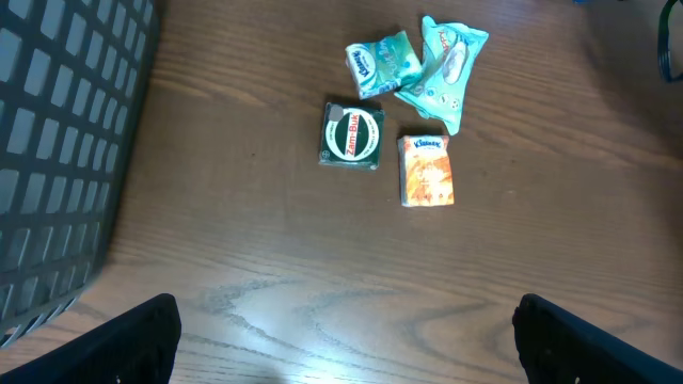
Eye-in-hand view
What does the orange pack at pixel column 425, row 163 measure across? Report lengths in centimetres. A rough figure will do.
5 cm wide.
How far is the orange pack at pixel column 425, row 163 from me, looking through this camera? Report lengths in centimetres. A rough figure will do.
That's 36 cm.
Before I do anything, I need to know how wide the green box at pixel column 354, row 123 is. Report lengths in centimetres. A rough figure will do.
6 cm or so.
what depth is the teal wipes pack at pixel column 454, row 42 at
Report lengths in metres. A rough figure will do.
Maybe 0.36 m.
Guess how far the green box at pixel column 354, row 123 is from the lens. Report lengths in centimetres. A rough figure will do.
I'd estimate 36 cm.
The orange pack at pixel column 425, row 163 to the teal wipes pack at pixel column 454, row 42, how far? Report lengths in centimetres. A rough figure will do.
They're about 13 cm apart.
